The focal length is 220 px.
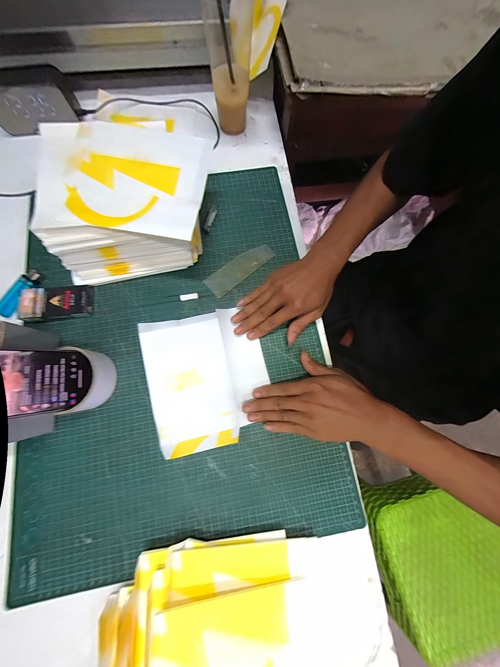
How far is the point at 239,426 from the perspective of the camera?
0.305 metres

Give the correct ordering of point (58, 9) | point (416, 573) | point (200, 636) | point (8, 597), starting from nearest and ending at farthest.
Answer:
point (200, 636)
point (8, 597)
point (416, 573)
point (58, 9)

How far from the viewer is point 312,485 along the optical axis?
29.4 cm

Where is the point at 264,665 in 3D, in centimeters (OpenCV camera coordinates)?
(1.4, 32.7, 21.4)

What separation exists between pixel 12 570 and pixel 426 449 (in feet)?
1.709

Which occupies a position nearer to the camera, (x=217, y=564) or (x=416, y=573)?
(x=217, y=564)

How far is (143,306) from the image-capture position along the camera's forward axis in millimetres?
349

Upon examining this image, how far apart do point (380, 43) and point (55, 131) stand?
57.4 centimetres

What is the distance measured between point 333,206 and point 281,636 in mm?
1445

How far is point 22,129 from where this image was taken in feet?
1.398

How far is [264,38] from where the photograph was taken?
38.1 centimetres

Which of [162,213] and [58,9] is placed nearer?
[162,213]

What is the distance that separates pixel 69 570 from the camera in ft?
0.876

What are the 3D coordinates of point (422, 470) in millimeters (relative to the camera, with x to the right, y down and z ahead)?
(200, 159, 253)

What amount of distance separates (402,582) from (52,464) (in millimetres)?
676

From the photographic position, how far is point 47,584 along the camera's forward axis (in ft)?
0.864

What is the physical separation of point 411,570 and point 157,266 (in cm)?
77.3

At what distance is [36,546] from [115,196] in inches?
18.35

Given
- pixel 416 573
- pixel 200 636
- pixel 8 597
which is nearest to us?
pixel 200 636

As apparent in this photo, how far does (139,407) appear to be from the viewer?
1.028 ft

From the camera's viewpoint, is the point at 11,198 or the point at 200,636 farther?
the point at 11,198

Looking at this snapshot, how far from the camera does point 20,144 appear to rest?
1.410 feet

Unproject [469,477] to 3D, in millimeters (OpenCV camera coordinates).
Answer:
(243, 159, 240)
